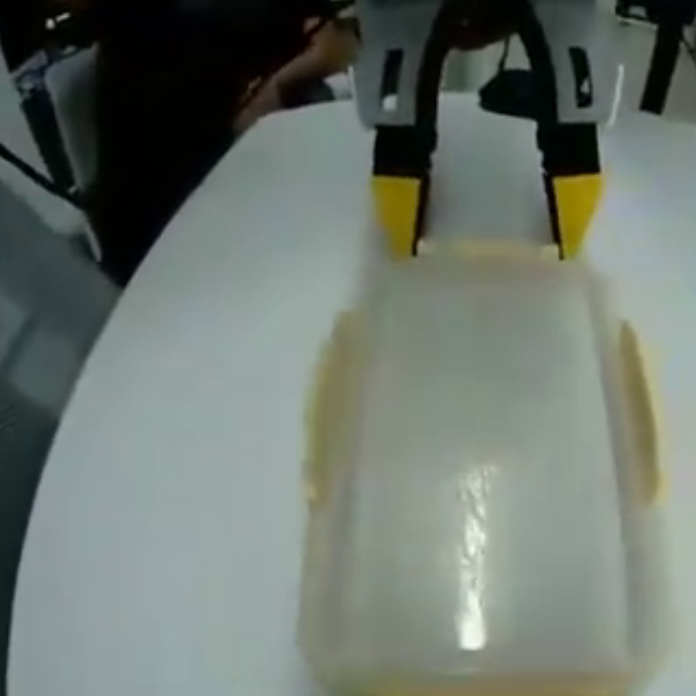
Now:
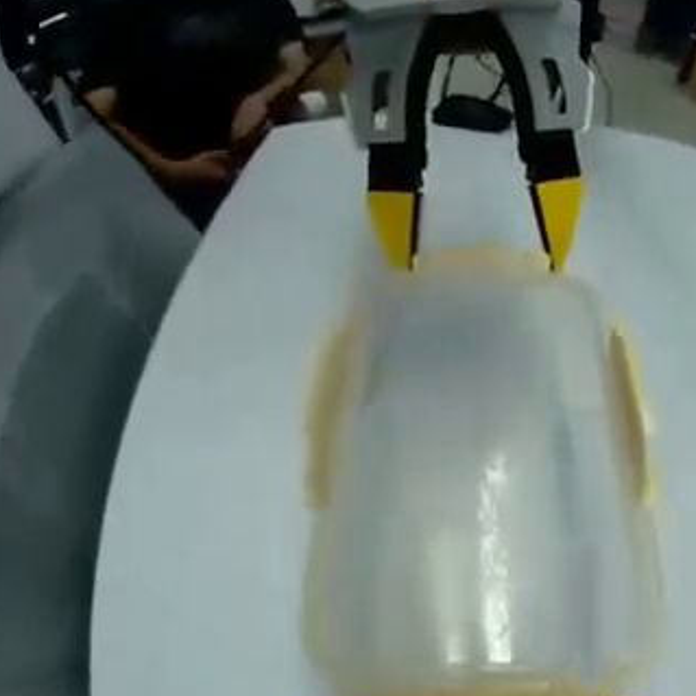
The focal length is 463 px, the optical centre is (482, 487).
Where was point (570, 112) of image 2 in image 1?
moved
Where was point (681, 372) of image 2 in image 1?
out of view
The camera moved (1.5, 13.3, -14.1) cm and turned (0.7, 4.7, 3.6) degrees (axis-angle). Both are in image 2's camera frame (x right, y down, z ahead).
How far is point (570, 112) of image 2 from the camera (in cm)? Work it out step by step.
Match in image 1: it moved, so can't triangulate
Depth ~ 13.9 cm
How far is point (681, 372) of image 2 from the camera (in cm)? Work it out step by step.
Match in image 1: out of view, so can't triangulate
Depth ~ 28.6 cm
